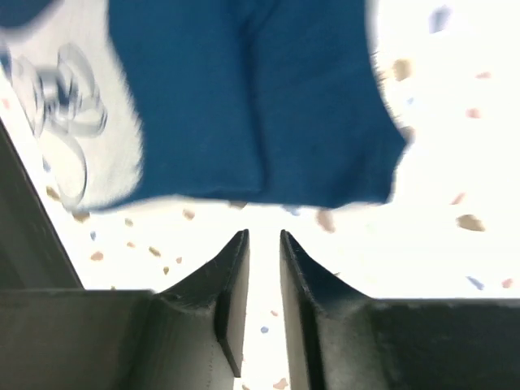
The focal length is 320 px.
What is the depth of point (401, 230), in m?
0.222
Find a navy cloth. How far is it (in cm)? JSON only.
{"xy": [261, 109], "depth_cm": 20.7}
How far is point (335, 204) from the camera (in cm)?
21.7
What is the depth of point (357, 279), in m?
0.242
